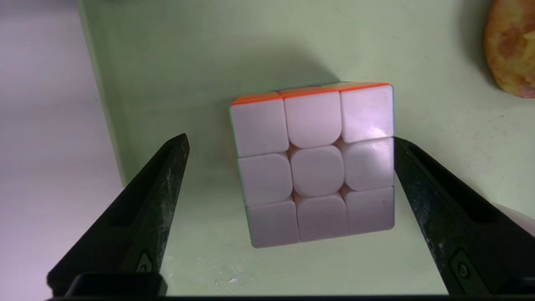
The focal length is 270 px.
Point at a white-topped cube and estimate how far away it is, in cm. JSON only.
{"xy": [313, 167], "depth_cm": 9.5}
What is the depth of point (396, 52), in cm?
14.1
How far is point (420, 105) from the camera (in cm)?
14.8
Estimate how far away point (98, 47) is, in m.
0.136
